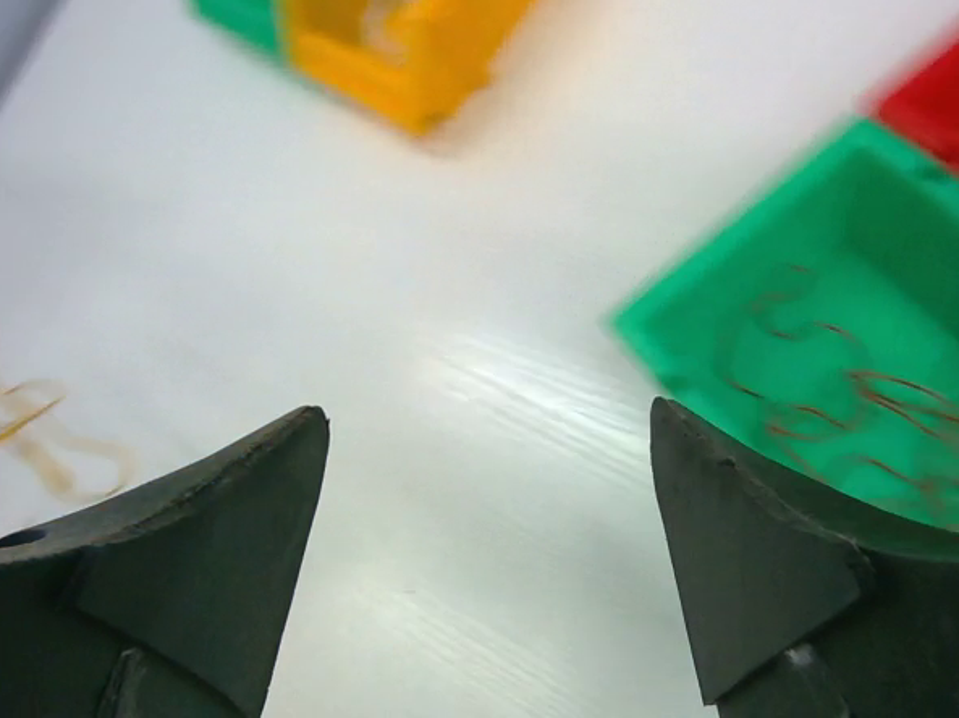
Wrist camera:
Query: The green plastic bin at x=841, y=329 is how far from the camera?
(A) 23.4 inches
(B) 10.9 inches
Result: (B) 10.9 inches
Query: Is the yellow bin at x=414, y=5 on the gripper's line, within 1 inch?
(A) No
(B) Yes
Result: (A) No
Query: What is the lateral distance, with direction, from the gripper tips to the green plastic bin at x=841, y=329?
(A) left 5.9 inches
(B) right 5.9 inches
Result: (B) right 5.9 inches
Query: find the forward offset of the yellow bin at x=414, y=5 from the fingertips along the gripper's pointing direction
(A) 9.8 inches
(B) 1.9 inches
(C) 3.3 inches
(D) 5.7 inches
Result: (A) 9.8 inches
